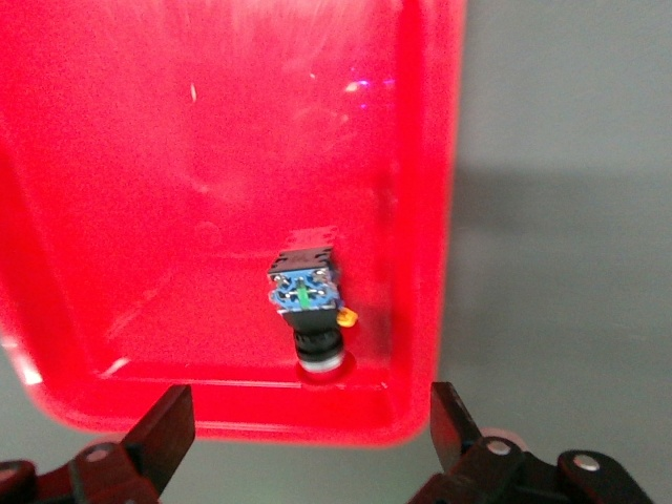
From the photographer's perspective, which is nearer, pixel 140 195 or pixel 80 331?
pixel 140 195

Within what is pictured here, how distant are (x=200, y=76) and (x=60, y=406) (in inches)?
9.58

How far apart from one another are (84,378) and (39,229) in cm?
11.4

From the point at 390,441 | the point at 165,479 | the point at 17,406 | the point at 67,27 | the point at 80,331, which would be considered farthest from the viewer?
the point at 17,406

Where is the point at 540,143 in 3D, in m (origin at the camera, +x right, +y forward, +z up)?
(0.101, 0.202, 0.057)

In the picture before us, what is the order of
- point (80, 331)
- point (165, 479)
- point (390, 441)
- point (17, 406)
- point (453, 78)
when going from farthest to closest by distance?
point (17, 406) > point (80, 331) > point (390, 441) > point (453, 78) > point (165, 479)

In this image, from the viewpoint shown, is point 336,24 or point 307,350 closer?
point 336,24

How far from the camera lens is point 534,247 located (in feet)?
0.740

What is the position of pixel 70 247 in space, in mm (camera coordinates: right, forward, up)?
(-169, 254, 6)

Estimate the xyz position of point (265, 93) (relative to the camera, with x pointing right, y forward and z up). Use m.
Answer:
(-0.037, 0.204, 0.082)

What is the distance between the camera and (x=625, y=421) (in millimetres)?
271

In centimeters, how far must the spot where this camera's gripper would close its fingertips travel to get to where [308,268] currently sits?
8.0

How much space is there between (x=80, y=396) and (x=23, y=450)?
11.8cm

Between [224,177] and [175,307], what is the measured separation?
0.319ft

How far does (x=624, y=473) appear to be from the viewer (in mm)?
94

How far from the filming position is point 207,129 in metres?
0.214

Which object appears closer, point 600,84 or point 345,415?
point 600,84

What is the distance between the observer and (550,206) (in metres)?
0.215

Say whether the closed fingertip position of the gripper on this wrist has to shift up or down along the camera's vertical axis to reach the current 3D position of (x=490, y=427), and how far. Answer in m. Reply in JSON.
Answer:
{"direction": "down", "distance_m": 0.059}

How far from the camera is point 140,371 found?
294 millimetres

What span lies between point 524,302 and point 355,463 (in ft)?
0.587

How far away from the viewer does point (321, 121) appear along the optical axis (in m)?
0.207

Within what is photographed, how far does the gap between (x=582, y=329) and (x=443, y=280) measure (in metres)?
0.090

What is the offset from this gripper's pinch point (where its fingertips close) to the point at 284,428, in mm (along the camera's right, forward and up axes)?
(-27, 106, -53)

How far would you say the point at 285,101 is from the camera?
0.671 ft

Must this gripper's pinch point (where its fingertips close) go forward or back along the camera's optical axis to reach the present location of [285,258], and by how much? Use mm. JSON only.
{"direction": "forward", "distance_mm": 70}

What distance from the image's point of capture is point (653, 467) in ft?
0.938
